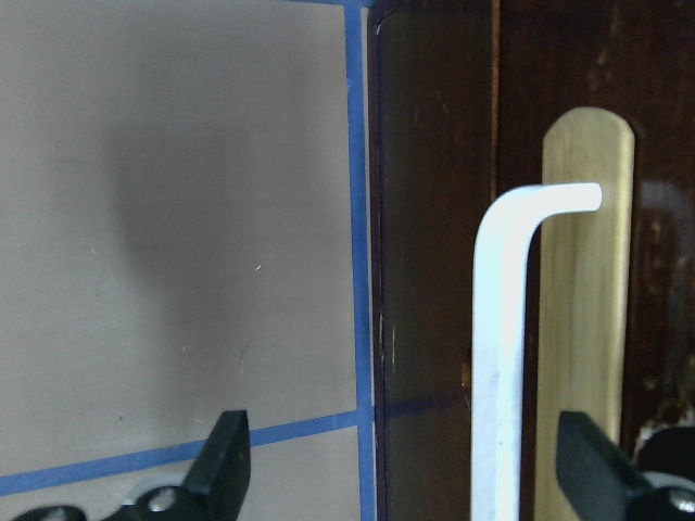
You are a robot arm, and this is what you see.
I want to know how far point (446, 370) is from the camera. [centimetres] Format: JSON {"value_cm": 23.7}
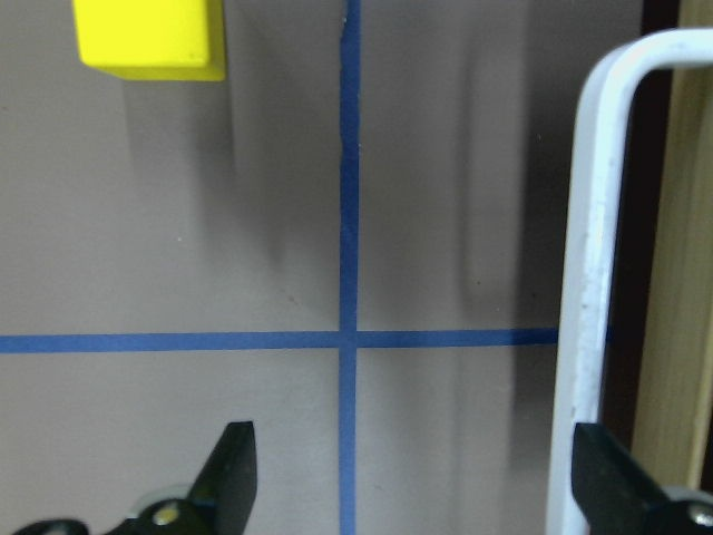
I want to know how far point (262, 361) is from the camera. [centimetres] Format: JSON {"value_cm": 29.6}
